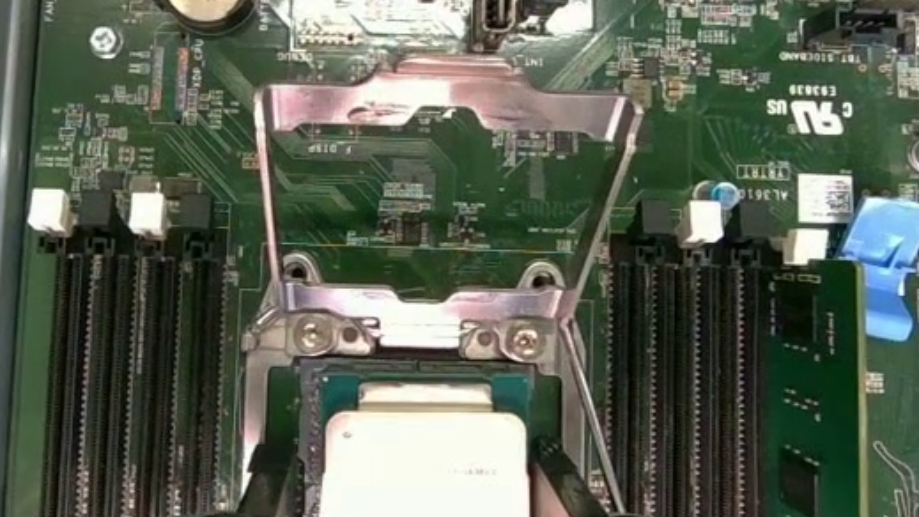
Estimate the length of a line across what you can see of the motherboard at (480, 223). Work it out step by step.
Actual size: about 17.5 cm
Endpoints: (58, 208), (842, 236)
Size in pixels = sqrt((842 - 58)^2 + (236 - 208)^2) = 784 px
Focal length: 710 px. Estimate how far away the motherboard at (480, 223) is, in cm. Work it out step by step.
Depth = focal length * actual size / size in pixels = 710 * 17.5 / 784 = 15.8 cm
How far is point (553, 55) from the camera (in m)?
0.164
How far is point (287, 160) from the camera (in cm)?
16.2
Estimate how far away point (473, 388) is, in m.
0.151
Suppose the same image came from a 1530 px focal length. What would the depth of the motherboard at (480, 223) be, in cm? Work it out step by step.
Depth = focal length * actual size / size in pixels = 1530 * 17.5 / 784 = 34.2 cm
